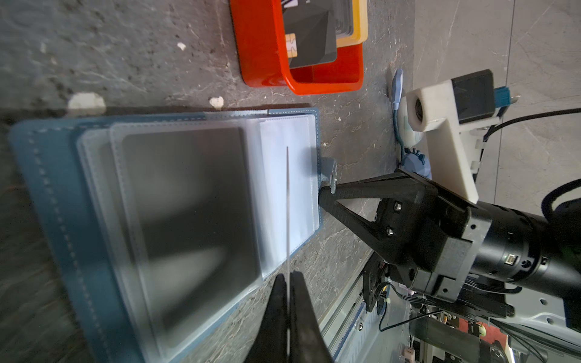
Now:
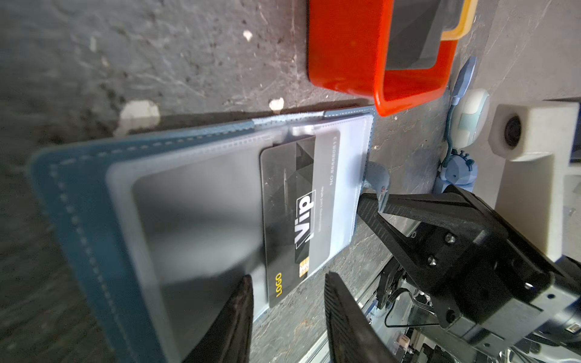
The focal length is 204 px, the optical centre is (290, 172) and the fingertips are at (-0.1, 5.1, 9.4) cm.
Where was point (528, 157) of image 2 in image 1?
[432, 125]
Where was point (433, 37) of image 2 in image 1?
[330, 37]
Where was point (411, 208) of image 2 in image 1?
[362, 188]
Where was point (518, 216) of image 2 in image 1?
[445, 178]
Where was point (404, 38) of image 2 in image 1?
[309, 41]
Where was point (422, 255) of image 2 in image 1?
[382, 231]
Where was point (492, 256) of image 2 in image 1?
[430, 211]
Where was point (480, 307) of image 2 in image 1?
[431, 257]
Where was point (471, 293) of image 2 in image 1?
[424, 249]
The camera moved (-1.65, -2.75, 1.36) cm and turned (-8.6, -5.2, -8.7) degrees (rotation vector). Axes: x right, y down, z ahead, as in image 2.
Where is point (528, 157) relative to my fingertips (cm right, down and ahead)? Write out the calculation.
Match in image 1: (432, 125)
Lens distortion: small
Corrected for the turn = (432, 125) rotated by (8.6, 5.2, 8.7) degrees = (477, 113)
Disparity in x = 477 - 528 = -51 px
Pixels from centre = 477 - 290 = 187 px
Depth = (focal length * move right - pixels from centre * move ahead) / disparity = (204 * (-1.65) - 187 * 1.36) / (-51) = (-336.6 - 254.32) / (-51) = -590.92 / (-51) = 11.6 cm
Right of the camera: about 13.7 cm
Down from the camera: about -0.7 cm
From the fingertips = (right, down, depth) - fingertips = (13.7, -0.7, 11.6) - (-0.1, 5.1, 9.4) = (13.8, -5.8, 2.2) cm
Is that point where the fingertips would close? no
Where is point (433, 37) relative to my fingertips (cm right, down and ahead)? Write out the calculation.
Match in image 1: (330, 37)
Lens distortion: small
Corrected for the turn = (330, 37) rotated by (8.6, 5.2, 8.7) degrees = (382, -6)
Disparity in x = 382 - 433 = -51 px
Pixels from centre = 382 - 290 = 92 px
Depth = (focal length * move right - pixels from centre * move ahead) / disparity = (204 * (-1.65) - 92 * 1.36) / (-51) = (-336.6 - 125.12) / (-51) = -461.72 / (-51) = 9.1 cm
Right of the camera: about 6.4 cm
Down from the camera: about -5.6 cm
From the fingertips = (right, down, depth) - fingertips = (6.4, -5.6, 9.1) - (-0.1, 5.1, 9.4) = (6.5, -10.7, -0.3) cm
Is that point where the fingertips would close? no
